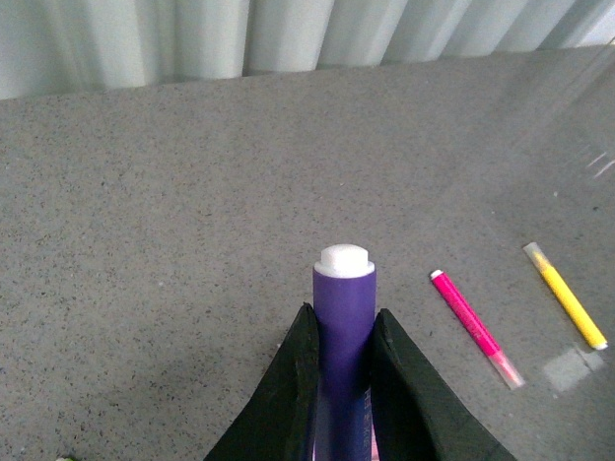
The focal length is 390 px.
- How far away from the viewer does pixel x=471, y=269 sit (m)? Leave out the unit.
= 0.432
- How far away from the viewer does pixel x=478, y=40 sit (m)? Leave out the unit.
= 0.707
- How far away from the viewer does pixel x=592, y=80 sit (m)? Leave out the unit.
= 0.788
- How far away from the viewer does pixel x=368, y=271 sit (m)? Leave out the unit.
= 0.092
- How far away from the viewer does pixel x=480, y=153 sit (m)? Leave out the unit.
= 0.560
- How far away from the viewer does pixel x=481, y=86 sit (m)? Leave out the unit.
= 0.673
